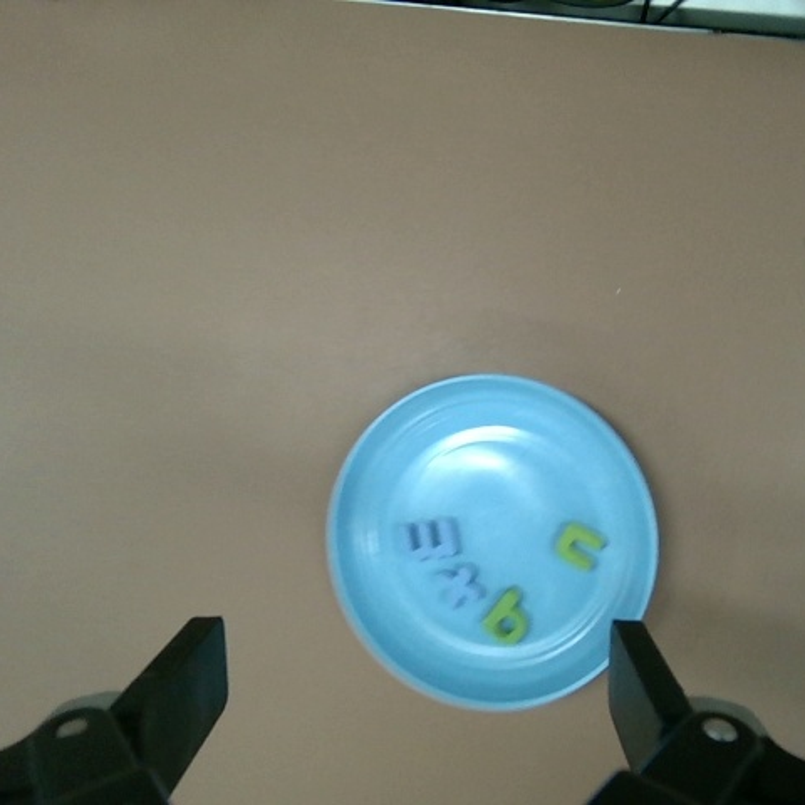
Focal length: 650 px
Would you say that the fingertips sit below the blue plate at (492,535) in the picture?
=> Yes.
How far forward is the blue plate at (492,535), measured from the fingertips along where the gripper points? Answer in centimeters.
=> Approx. 24.2cm.
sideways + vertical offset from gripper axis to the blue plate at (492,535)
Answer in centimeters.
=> Go 3.1cm to the right and 3.8cm down.
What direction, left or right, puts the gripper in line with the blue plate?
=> That's right.
